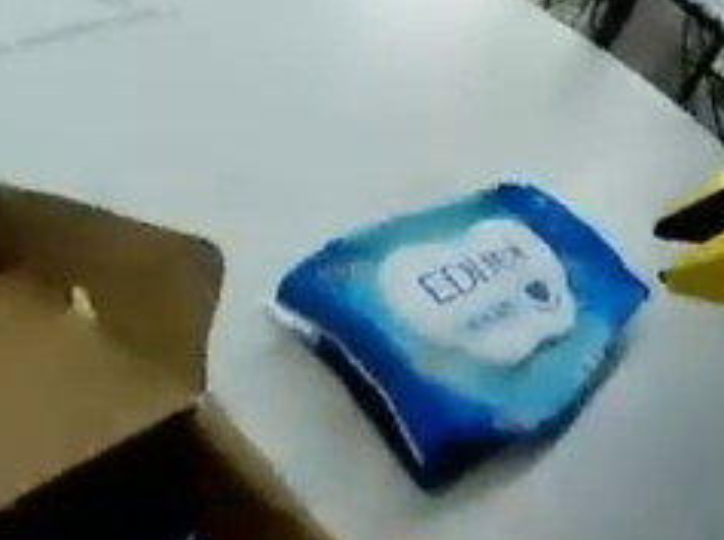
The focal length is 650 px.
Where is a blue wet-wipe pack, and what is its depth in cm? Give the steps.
Pixel: (468, 315)
Edge pixels: (395, 217), (564, 422)
Span in the image = √((564 - 395)² + (422 - 217)²) = 266 px
Real span ≈ 12.2 cm
Depth = focal length · real span / span in the image = 650 · 12.2 / 266 = 29.8 cm
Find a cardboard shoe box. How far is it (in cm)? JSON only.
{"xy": [47, 413], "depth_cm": 16.0}
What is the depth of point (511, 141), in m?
0.45
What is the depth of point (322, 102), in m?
0.42
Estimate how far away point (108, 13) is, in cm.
43.5
